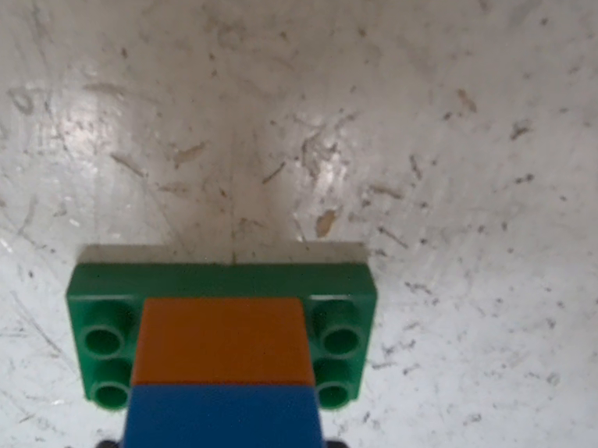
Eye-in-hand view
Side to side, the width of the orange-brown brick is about 16 millimeters.
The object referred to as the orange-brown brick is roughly 30 millimeters long.
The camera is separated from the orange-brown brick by 93 millimeters.
